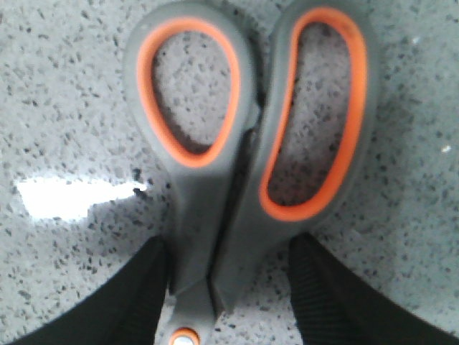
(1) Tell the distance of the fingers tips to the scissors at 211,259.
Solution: The scissors at 211,259 sits 0.8 cm from the gripper's fingertips.
